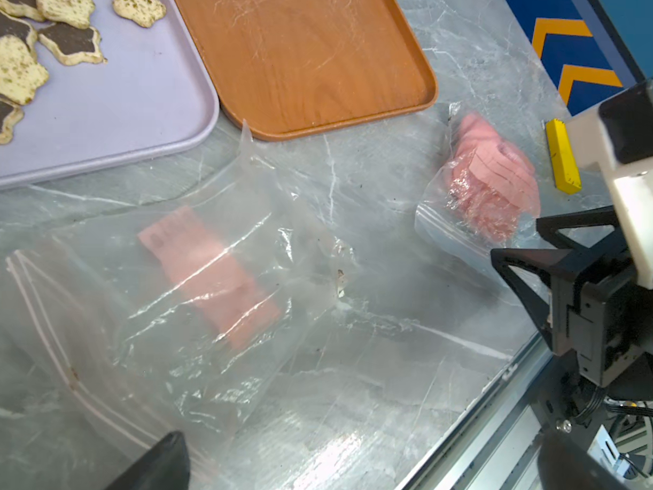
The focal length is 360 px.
Q1. In this camera frame, is the wooden tray at 315,61 above or below where the gripper is pointing, i.e. should it move up or down?
A1. up

Q2. In this camera frame, is the lilac tray at 130,108 above or below where the gripper is pointing, i.e. should it move up or down?
A2. up

Q3. Quick check: fingertips to the ziploc bag at 162,304, along the approach axis, how far? In m, please. Number only.
A3. 0.103

Q4. What advance is still needed to bring the fingertips level with the lilac tray at 130,108? In m, please. Number only.
A4. 0.172

Q5. To grab the lilac tray at 130,108, do I steer left or right?
A5. left

Q6. Say the depth of the wooden tray at 315,61. In m, please. Number only.
A6. 0.308

